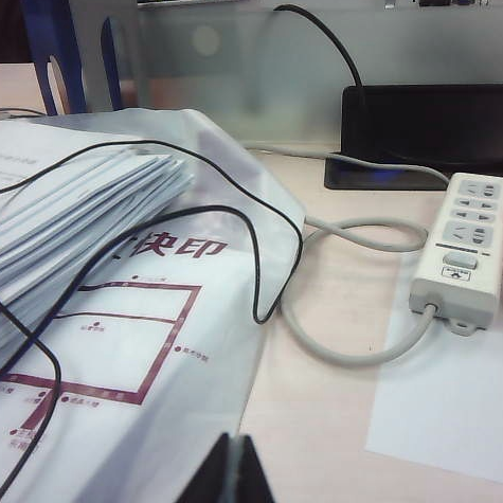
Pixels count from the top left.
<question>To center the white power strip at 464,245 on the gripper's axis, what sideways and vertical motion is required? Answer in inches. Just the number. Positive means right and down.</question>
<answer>[+5.6, +3.6]</answer>
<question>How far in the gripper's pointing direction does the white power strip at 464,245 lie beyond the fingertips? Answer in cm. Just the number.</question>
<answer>25.4</answer>
